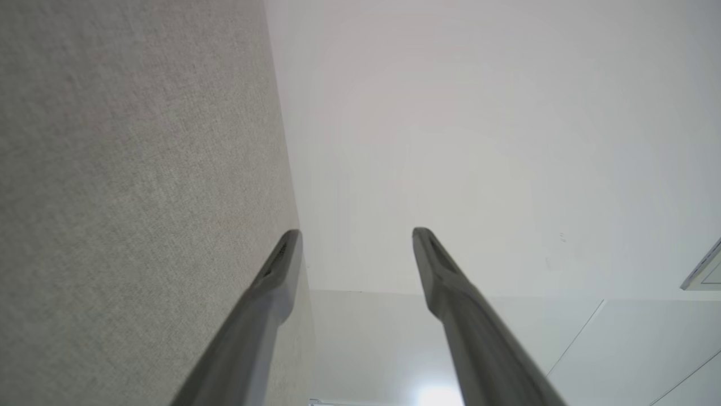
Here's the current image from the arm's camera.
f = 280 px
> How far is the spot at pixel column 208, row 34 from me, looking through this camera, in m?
Maybe 0.192 meters.
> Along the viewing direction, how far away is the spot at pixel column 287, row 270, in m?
It's about 0.082 meters away.
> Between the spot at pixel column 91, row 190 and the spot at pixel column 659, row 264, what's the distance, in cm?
approx 81.6 centimeters
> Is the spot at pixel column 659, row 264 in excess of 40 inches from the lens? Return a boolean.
False
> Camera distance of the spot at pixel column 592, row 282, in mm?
559 millimeters, roughly.
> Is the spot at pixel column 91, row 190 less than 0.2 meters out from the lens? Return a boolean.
True
